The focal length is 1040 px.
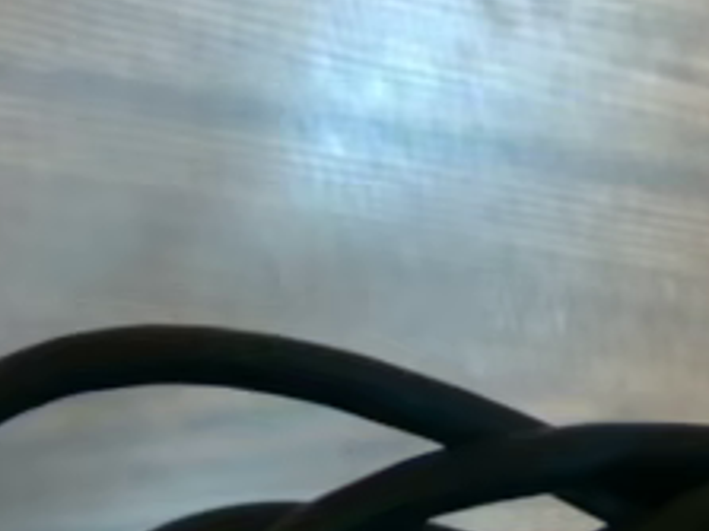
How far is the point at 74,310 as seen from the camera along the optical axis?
1.128 feet

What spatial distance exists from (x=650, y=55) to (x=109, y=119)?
7.15 inches

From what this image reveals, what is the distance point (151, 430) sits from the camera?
34.9 cm

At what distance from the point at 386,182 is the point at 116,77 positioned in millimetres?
90

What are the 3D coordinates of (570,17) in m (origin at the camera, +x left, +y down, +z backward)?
(-0.074, -0.084, -0.353)

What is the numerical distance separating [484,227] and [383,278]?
0.04 meters

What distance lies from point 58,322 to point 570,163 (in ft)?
0.58

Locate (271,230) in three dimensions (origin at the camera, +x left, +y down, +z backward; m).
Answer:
(0.026, -0.011, -0.348)

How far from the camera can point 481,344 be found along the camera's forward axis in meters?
0.36

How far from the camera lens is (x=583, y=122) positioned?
1.170ft

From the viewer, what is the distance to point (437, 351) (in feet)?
1.17

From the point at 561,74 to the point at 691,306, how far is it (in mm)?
96

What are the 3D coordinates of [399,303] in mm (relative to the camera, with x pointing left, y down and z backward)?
(-16, 13, -355)

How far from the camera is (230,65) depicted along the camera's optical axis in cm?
34.3

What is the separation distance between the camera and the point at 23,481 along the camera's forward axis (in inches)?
13.65

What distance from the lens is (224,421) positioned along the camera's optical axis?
0.35 meters

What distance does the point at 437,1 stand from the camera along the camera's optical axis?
1.142 feet
